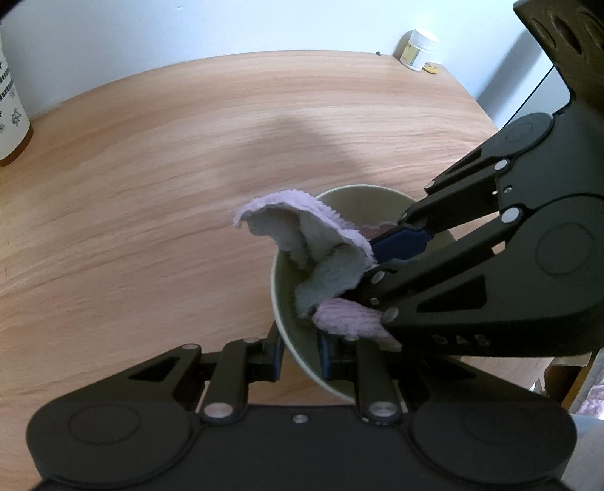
Locate the wooden table and estimate the distance from the camera (cm).

(150, 188), 19.6 centimetres

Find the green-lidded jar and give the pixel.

There isn't a green-lidded jar in this view.

Straight-line distance, the spot at (305, 46) to the small white jar near (419, 49)?

about 17.1 centimetres

quick q: the spot at (97, 189) under 40 centimetres from the cam?

yes

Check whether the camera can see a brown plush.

no

Tell which is farther away: the spot at (458, 127) or the spot at (205, 97).

the spot at (458, 127)

